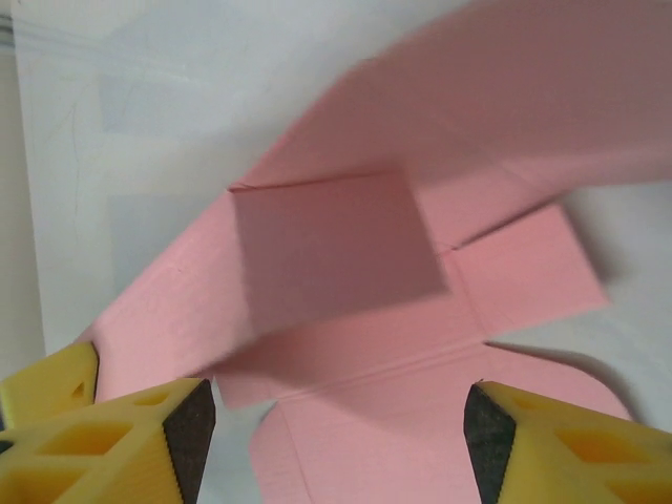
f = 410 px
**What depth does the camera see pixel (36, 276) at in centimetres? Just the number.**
64.3

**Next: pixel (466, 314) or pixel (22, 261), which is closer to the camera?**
pixel (466, 314)

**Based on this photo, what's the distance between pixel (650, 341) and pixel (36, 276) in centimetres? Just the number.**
76.7

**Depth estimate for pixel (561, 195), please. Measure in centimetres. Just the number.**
14.0

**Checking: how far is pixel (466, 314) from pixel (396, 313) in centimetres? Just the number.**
3.4

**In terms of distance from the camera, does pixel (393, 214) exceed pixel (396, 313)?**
no

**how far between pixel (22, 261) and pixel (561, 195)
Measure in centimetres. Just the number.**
74.1

